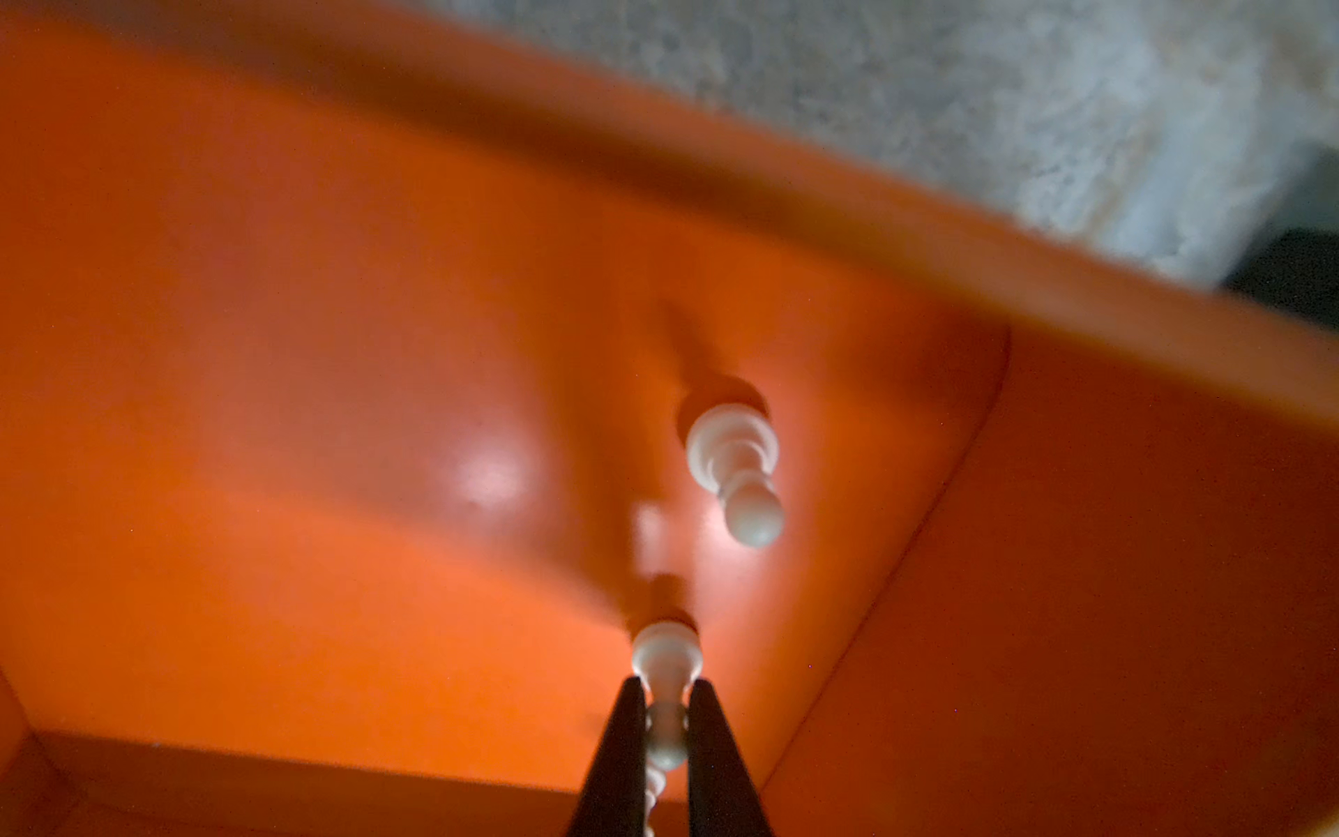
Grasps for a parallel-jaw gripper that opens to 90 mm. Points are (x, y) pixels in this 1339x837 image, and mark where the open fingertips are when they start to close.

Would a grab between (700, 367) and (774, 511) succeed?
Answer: Yes

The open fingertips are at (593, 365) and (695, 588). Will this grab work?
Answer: No

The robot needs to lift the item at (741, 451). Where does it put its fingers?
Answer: [[668, 320], [783, 549]]

